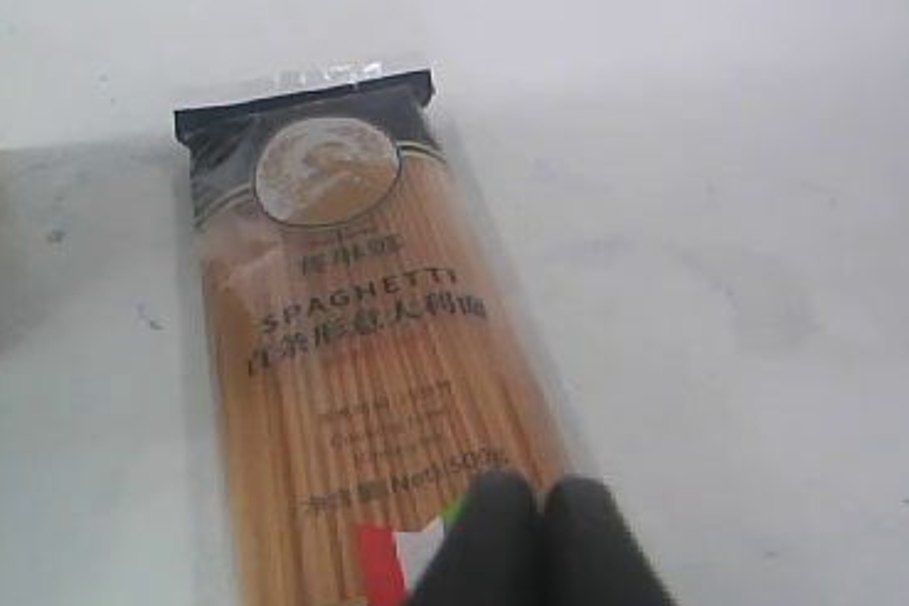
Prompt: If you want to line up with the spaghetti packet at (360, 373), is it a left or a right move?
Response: I'd say left.

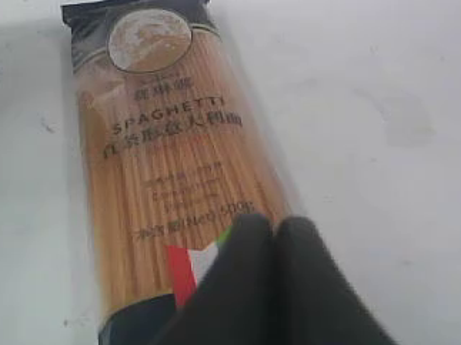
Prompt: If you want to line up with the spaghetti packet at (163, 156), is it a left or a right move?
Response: I'd say left.

